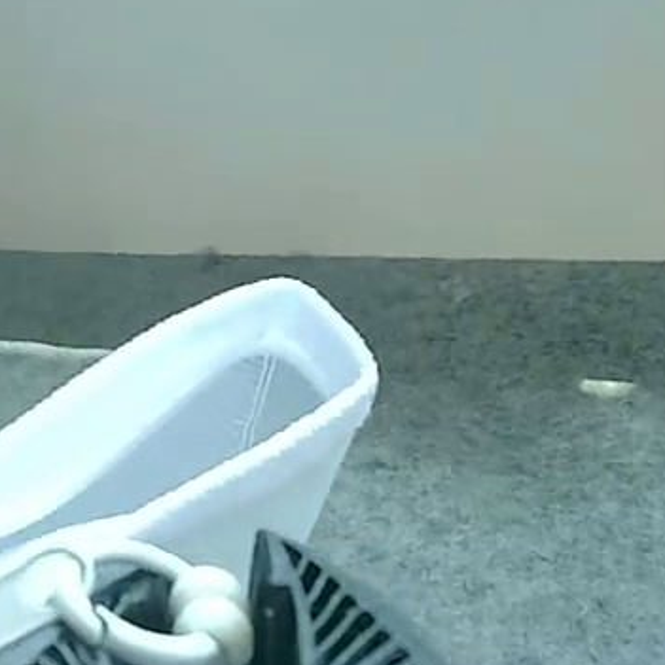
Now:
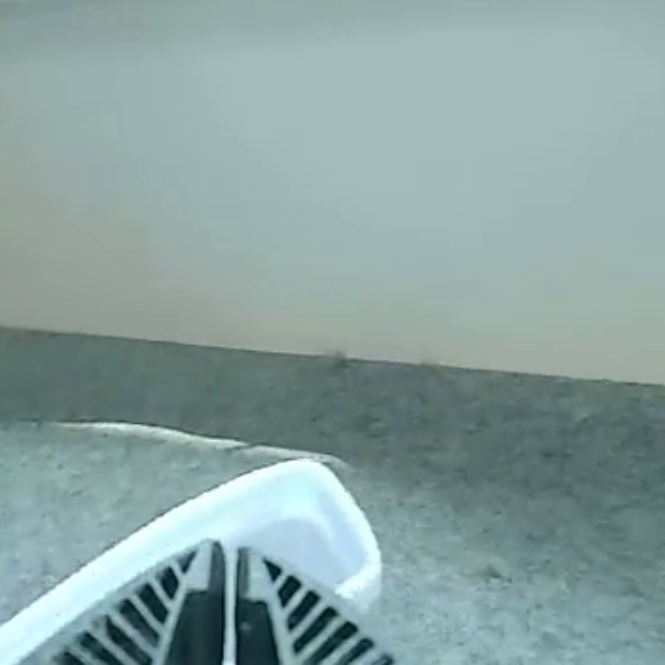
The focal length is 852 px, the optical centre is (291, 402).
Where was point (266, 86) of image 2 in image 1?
out of view
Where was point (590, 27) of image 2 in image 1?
out of view
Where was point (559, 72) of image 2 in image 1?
out of view
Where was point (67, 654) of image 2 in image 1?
on the gripper
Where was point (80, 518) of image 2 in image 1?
out of view
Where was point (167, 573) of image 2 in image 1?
on the gripper
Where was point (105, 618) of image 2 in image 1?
on the gripper
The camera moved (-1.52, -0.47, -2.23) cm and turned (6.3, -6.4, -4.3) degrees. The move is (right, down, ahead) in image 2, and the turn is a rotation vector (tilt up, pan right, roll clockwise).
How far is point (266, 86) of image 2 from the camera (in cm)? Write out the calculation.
Match in image 1: out of view, so can't triangulate
Depth ≈ 45.1 cm
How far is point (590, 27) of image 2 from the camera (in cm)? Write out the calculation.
Match in image 1: out of view, so can't triangulate
Depth ≈ 37.3 cm
